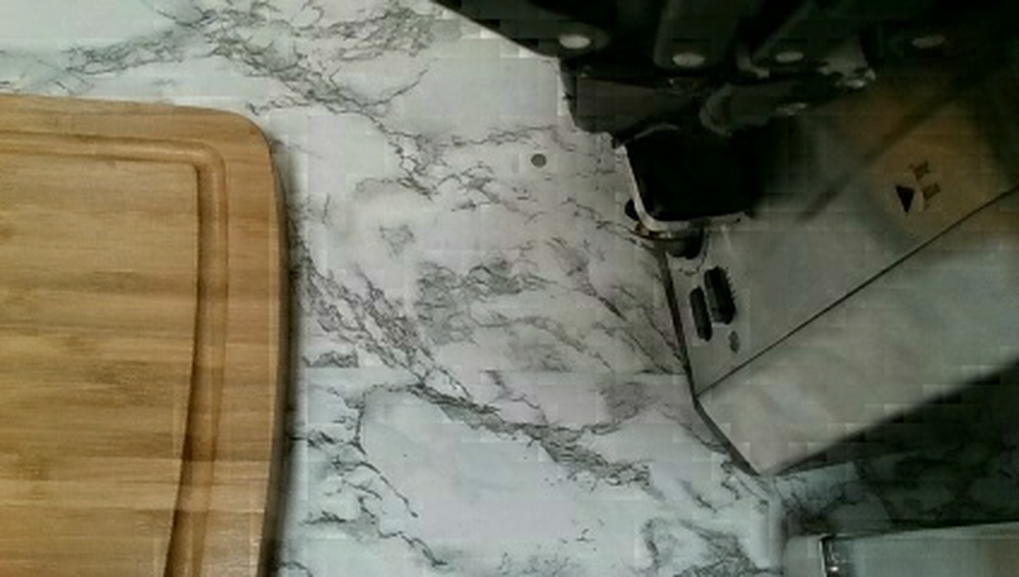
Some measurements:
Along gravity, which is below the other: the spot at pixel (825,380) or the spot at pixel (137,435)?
the spot at pixel (137,435)
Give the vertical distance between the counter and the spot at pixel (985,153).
approx. 15.8 cm
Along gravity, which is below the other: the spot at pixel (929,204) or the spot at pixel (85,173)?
the spot at pixel (85,173)
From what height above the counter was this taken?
approx. 25.4 cm
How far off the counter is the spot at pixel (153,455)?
approx. 1.9 cm
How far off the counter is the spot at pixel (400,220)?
approx. 0.0 cm
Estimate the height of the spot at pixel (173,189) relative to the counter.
approx. 1.9 cm
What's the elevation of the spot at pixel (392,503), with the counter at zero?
approx. 0.0 cm
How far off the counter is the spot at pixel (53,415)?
approx. 1.9 cm
